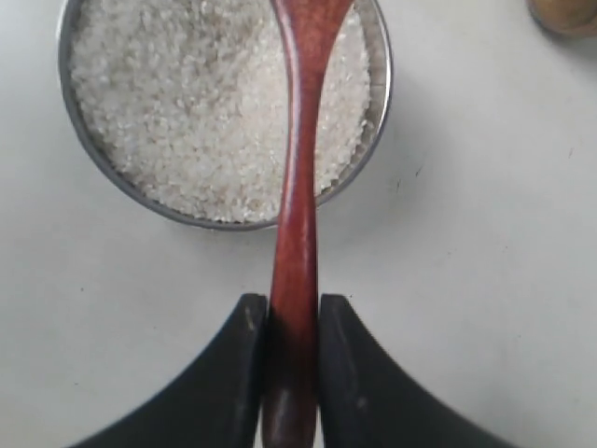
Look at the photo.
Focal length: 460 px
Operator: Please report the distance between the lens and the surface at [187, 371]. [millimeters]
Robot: It's roughly 80 millimeters from the lens.
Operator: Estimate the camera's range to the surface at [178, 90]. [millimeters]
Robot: It's about 200 millimeters away.
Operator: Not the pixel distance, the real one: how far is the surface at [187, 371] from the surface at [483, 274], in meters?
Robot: Best guess: 0.239 meters.
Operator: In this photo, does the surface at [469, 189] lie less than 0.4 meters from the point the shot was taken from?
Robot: yes
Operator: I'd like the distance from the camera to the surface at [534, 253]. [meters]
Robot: Roughly 0.287 meters from the viewpoint.
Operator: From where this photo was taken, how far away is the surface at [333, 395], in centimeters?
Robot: 8.8 centimeters, roughly.
